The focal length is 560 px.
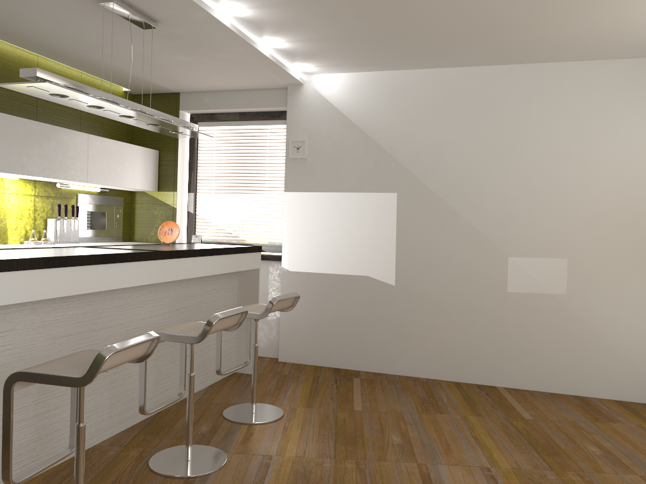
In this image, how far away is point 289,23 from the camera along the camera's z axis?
3.95 meters

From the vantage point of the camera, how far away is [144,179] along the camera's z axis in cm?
569

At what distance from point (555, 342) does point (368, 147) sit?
2.33m

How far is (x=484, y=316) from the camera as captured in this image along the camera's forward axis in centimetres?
484

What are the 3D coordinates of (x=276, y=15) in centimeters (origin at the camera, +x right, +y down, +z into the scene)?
(-32, -155, 382)

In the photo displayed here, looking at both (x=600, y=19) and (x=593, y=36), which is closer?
(x=600, y=19)

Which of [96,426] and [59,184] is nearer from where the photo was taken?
[96,426]

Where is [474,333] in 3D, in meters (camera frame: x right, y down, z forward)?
(1.31, 0.80, 4.86)

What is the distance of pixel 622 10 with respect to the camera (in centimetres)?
353

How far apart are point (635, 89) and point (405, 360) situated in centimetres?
293

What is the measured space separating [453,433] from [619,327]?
1.85 meters

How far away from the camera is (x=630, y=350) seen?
4.50 m

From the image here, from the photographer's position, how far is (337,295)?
524 cm

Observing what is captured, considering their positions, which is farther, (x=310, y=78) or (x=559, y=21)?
(x=310, y=78)

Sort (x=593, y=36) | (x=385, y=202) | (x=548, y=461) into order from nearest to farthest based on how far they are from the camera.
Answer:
(x=548, y=461)
(x=593, y=36)
(x=385, y=202)

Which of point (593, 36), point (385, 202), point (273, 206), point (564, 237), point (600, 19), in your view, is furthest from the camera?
point (273, 206)

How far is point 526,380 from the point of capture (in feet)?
15.6

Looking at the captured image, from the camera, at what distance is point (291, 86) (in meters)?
5.34

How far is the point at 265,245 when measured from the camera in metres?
5.74

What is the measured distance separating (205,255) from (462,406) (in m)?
2.22

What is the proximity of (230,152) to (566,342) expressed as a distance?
3693mm

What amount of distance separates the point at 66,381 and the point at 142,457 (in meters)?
1.27

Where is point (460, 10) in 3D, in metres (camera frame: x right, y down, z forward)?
(0.89, -1.50, 3.62)
